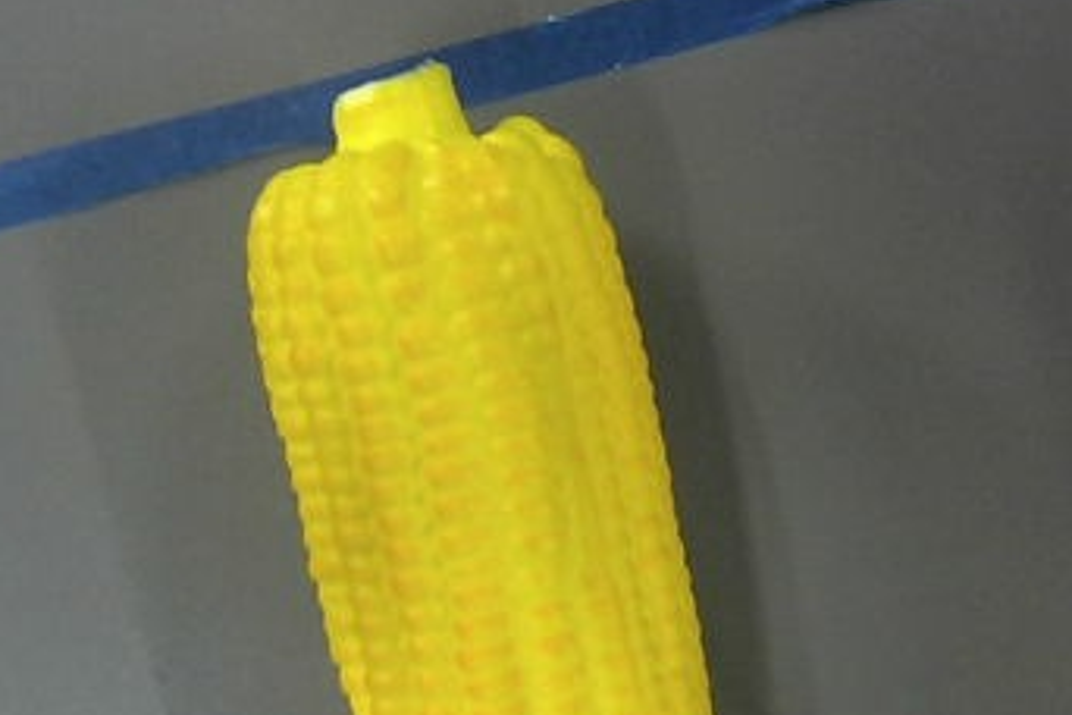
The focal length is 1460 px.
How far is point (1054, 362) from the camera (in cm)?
23.1
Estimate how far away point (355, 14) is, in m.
0.220
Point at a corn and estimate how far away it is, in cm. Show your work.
Pixel: (443, 308)
Edge pixels: (339, 672), (686, 588)
Size in the image = sqrt((686 - 339)**2 + (672 - 588)**2) = 357 px
Physical size ~ 4.7 cm
Depth = focal length * physical size / size in the image = 1460 * 4.7 / 357 = 19.2 cm
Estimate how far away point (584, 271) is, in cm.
18.6
